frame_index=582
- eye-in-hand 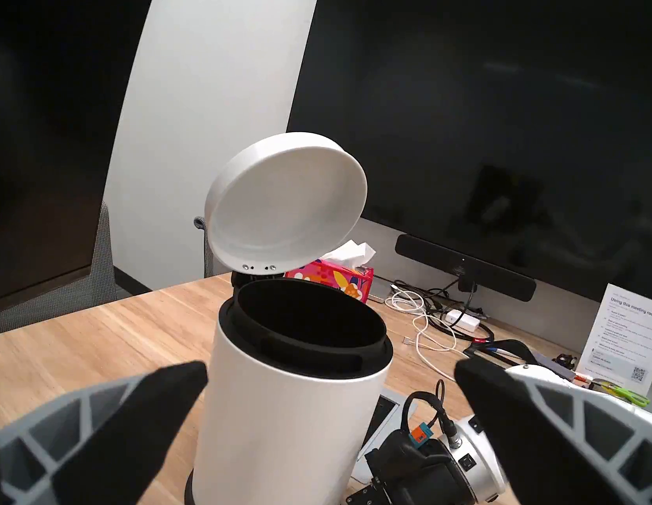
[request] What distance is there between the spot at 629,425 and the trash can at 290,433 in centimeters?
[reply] 27.5
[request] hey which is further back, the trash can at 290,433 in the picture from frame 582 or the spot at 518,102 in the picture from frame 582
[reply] spot at 518,102 in the picture from frame 582
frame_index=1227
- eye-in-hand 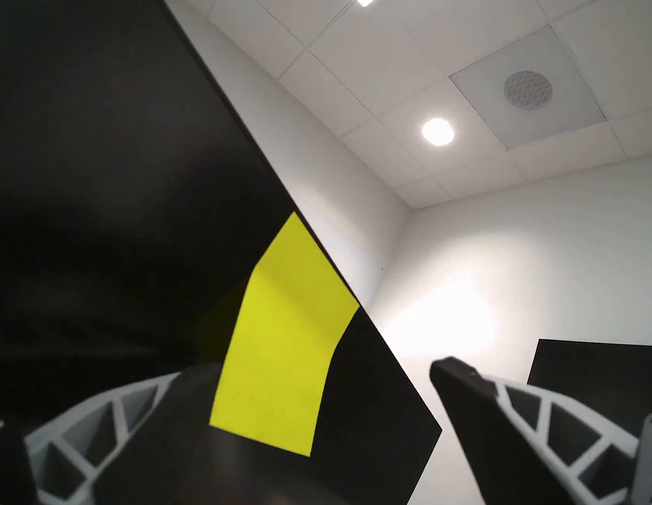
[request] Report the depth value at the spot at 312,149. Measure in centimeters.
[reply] 277.9
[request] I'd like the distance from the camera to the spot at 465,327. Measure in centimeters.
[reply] 202.1
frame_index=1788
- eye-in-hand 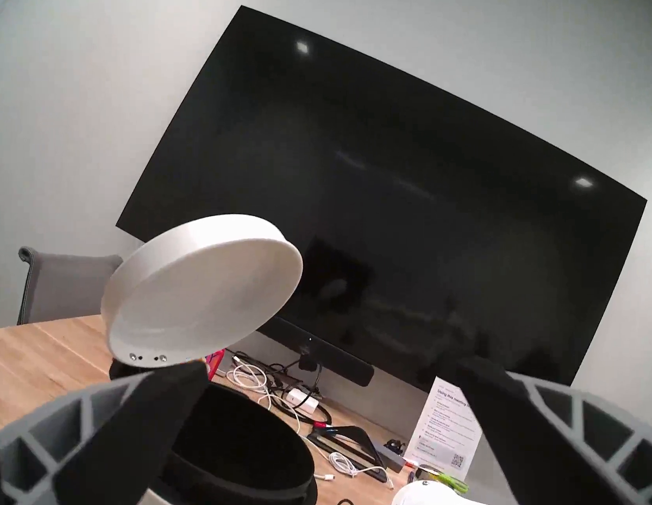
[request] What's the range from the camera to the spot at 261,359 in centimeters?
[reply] 135.1
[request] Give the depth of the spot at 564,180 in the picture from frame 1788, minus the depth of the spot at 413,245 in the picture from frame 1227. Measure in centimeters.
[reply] -169.1
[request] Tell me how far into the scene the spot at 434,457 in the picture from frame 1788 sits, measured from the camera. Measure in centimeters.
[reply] 111.1
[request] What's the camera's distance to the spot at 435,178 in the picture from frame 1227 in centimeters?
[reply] 279.5
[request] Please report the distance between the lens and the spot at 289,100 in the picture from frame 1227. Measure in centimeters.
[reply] 271.9
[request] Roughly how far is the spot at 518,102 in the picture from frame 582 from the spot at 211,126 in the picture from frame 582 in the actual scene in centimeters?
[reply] 138.8
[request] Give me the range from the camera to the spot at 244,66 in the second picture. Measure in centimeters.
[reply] 254.9
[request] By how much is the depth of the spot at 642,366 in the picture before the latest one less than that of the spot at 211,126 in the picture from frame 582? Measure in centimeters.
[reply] 72.9
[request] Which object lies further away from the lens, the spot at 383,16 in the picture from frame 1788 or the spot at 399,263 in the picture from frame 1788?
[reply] spot at 383,16 in the picture from frame 1788
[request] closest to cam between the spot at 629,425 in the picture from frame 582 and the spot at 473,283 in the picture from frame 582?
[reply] spot at 629,425 in the picture from frame 582
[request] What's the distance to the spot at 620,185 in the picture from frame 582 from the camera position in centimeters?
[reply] 97.3
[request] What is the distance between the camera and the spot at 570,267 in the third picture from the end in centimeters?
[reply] 106.3
